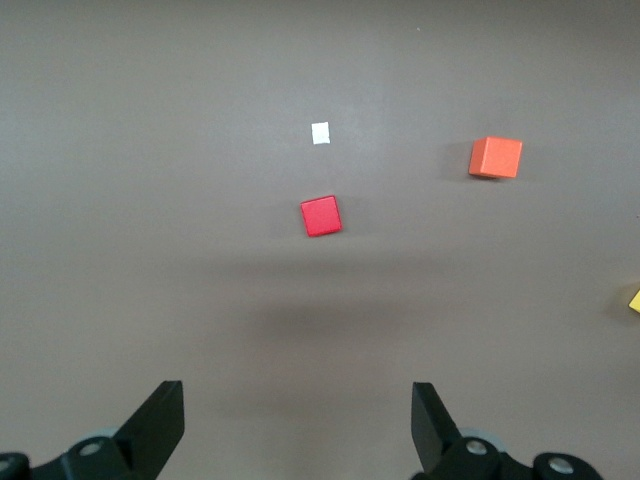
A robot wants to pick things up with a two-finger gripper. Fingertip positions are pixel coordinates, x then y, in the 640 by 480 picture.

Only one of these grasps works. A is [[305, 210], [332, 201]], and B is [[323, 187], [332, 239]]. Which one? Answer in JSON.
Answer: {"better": "B", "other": "too_narrow"}

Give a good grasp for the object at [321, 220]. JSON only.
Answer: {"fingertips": [[297, 220], [345, 209]]}

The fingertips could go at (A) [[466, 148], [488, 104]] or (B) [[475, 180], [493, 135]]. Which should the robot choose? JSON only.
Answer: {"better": "B", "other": "slips"}

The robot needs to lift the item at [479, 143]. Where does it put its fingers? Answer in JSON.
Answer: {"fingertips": [[491, 130], [497, 186]]}

